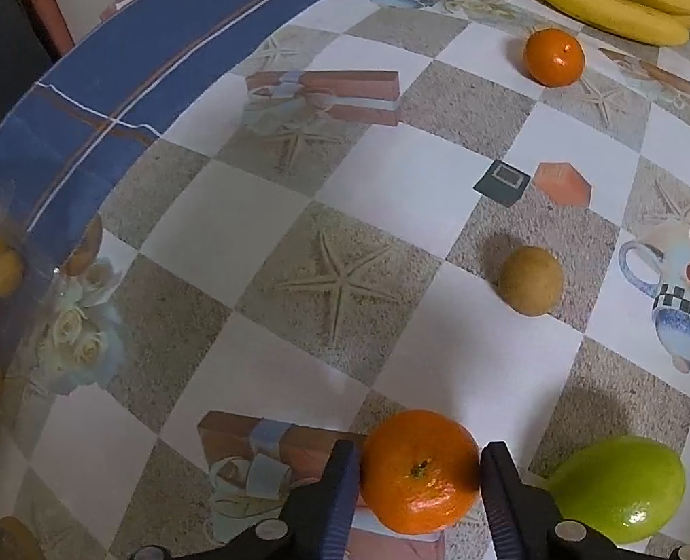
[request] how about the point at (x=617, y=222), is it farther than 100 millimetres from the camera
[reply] yes
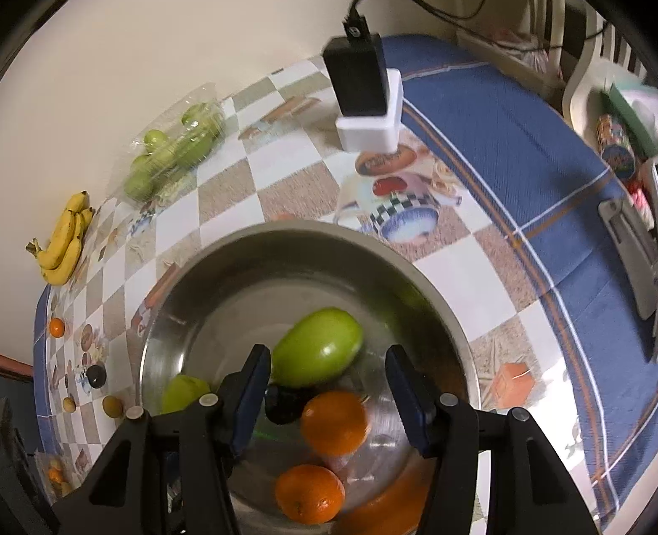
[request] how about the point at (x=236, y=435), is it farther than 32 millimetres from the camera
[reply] yes
